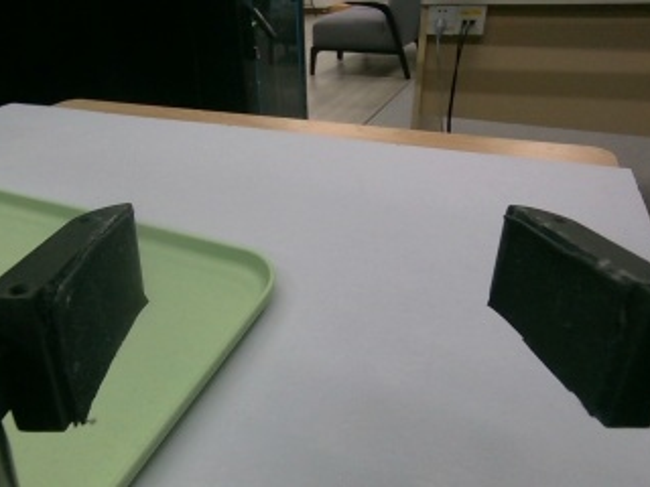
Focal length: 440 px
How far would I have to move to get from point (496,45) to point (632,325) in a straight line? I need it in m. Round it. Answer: roughly 1.40 m
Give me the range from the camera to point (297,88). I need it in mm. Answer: roughly 1908 mm
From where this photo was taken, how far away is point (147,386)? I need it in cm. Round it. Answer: roughly 21 cm
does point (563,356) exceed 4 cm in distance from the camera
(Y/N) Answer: Y
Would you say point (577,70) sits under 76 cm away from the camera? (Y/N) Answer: N
